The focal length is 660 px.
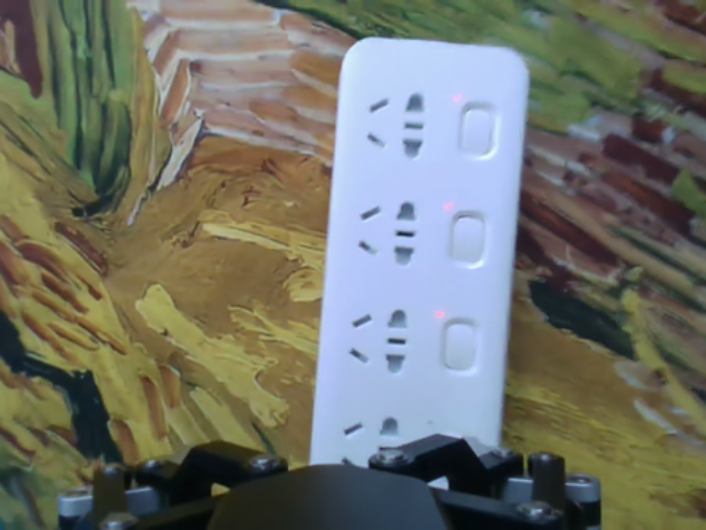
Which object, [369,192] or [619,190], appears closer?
[369,192]

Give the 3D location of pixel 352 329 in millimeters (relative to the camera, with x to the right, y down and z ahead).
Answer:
(0, 25, 261)

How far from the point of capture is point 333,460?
262mm

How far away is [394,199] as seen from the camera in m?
0.260

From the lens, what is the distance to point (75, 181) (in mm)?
281

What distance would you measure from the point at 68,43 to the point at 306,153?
0.111 m

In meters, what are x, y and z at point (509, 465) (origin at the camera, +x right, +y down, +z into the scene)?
(0.035, 0.045, 0.151)

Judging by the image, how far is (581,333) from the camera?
0.964 ft

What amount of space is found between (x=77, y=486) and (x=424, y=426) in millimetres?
150

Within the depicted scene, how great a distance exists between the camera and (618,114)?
0.293m

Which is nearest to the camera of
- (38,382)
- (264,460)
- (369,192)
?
(264,460)

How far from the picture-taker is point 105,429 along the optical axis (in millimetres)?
283

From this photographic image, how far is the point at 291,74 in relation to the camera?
0.284 meters

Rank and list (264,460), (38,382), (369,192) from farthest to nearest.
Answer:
(38,382) → (369,192) → (264,460)

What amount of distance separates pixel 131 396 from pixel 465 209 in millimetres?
161

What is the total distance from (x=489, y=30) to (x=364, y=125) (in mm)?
78

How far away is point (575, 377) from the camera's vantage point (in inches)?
11.57

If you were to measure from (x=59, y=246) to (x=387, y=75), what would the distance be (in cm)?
15.5

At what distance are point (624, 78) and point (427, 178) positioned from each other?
4.17 inches

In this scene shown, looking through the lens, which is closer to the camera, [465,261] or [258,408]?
[465,261]

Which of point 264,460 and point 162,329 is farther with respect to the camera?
point 162,329

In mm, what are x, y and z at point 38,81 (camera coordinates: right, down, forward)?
(-133, -78, 280)

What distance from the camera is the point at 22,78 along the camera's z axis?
0.279 m
